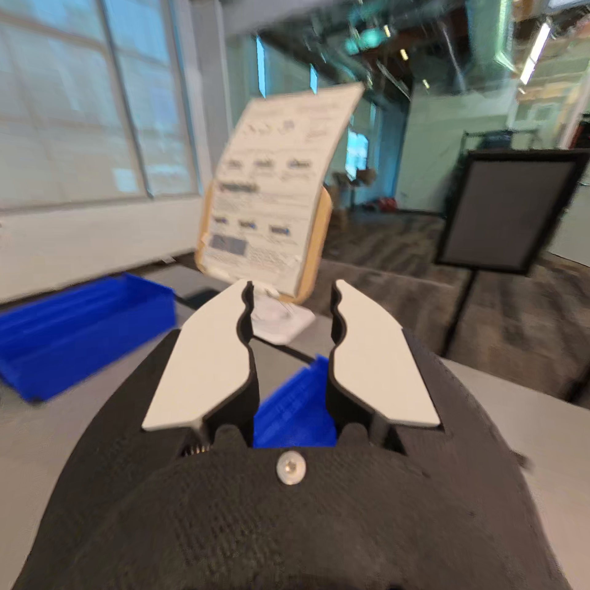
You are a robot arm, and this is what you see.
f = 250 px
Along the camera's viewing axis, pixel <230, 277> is 0.556 m out.
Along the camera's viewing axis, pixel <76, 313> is 0.595 m out.
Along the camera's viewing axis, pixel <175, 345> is 0.086 m out.
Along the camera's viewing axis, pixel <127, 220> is 2.784 m out.
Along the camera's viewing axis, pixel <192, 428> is 0.062 m out.
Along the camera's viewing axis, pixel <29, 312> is 0.525 m out.
